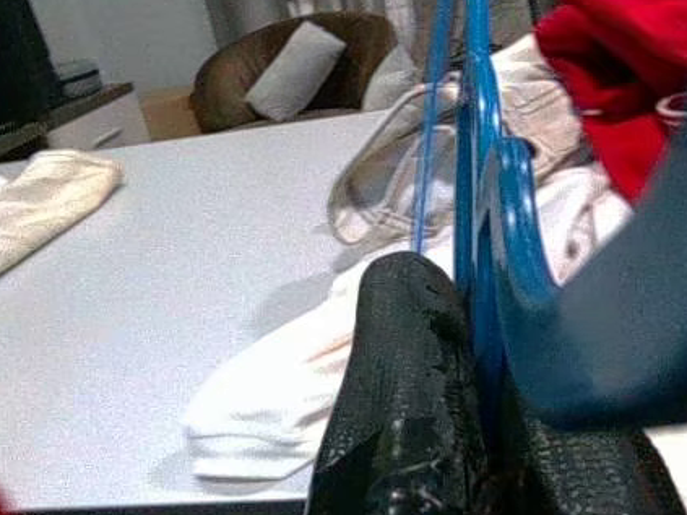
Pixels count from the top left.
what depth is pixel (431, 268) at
roughly 9.4 cm
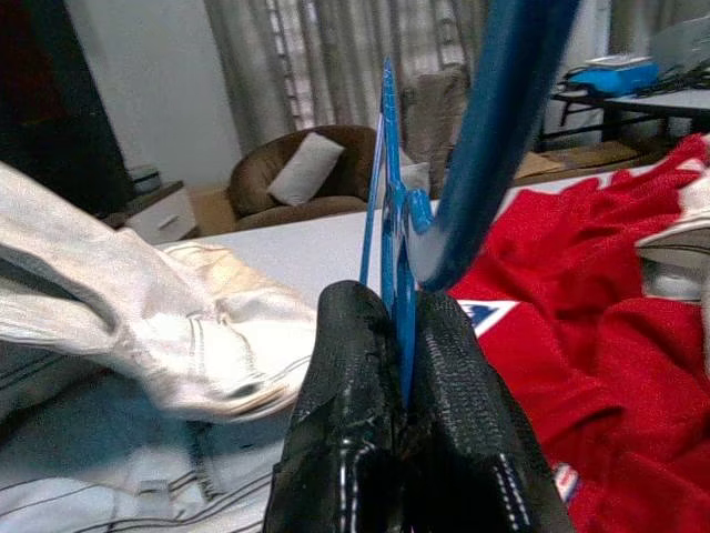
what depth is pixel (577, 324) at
roughly 34.2 cm
